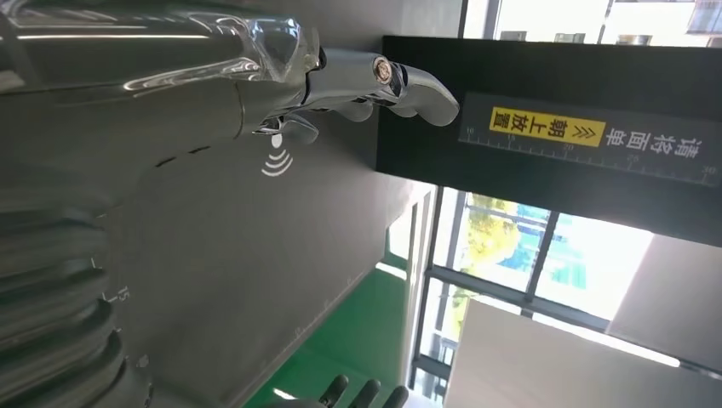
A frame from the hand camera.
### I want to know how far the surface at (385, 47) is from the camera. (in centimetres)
39.6 cm, roughly.

